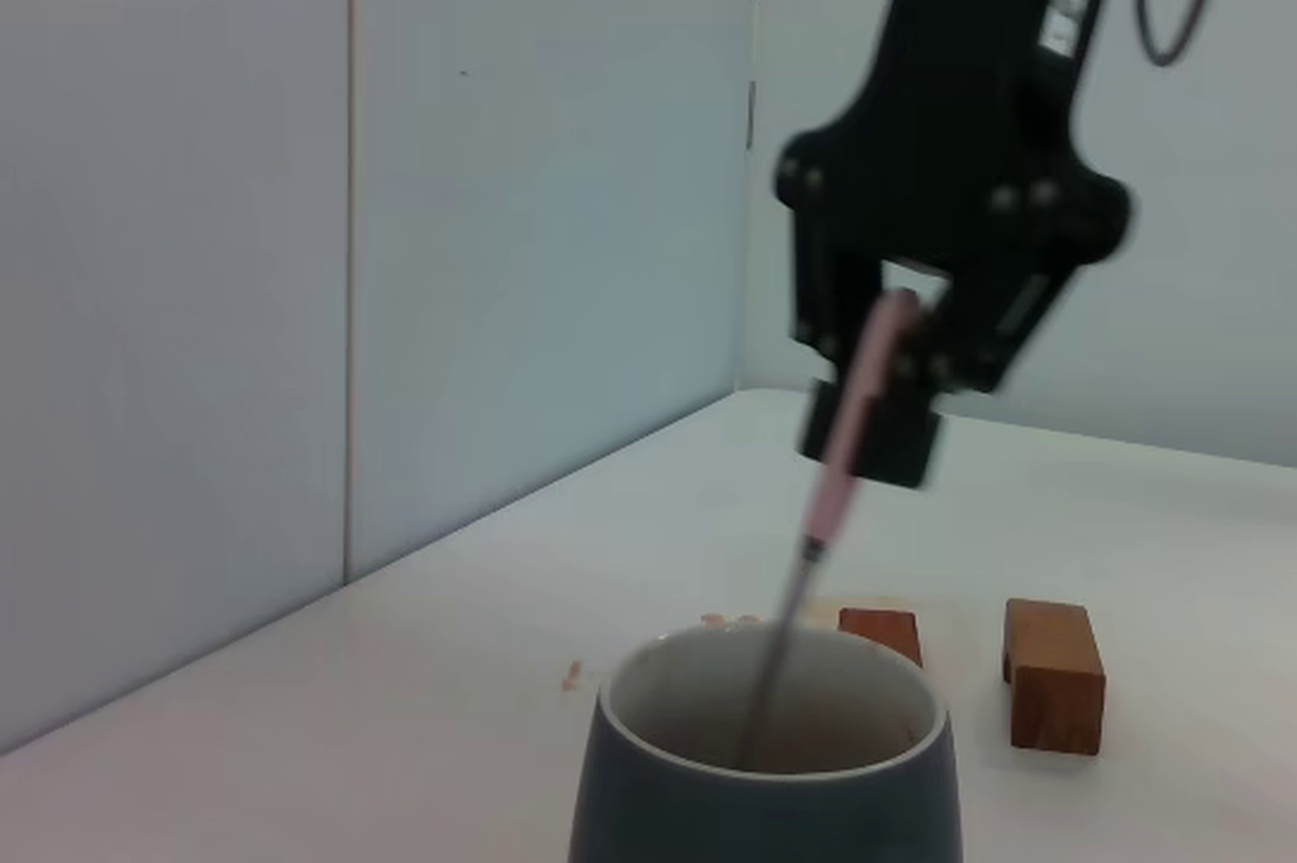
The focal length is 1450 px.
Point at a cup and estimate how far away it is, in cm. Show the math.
Position in the image: (768, 790)
Endpoints: (587, 742), (952, 742)
Size in pixels = 952 - 587 = 365 px
Actual size ≈ 7.9 cm
Depth = focal length × actual size / size in pixels = 1450 × 7.9 / 365 = 31.4 cm
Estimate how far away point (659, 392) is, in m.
0.890
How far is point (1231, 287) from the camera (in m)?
0.901
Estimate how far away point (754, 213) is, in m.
0.990
